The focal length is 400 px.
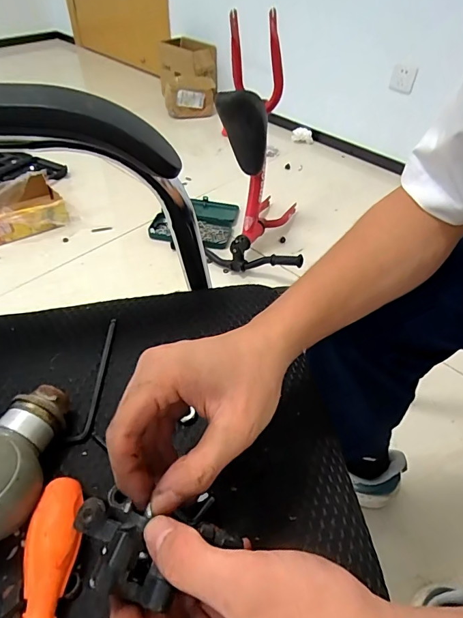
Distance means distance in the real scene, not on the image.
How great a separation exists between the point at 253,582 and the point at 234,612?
1.1 centimetres

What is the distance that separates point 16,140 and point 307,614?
339mm

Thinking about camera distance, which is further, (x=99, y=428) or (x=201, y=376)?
(x=99, y=428)

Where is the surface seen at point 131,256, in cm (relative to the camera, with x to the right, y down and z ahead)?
(-29.3, -15.7, 116.9)

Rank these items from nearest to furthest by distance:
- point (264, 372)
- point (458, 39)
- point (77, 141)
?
point (264, 372)
point (77, 141)
point (458, 39)

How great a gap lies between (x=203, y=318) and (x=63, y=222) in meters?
0.989

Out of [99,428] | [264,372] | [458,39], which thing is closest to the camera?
[264,372]

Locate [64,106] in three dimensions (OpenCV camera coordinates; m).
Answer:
(-0.119, -0.145, 0.281)

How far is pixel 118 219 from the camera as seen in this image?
1.247m

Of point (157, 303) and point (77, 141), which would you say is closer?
point (77, 141)

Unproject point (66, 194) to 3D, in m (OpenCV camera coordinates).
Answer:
(-0.525, -0.369, 1.271)

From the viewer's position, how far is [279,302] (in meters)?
0.292

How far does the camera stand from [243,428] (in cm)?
21.9

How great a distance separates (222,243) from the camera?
121.8cm

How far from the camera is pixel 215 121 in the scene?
1.866 metres

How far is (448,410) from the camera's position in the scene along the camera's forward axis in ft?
2.790

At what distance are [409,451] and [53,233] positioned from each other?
3.663ft

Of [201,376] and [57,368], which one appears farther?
[57,368]

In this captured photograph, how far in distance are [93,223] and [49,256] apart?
164mm

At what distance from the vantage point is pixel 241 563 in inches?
6.35

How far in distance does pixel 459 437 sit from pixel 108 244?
3.418 ft

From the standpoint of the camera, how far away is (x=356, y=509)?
0.290 m

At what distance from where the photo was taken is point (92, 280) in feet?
3.580
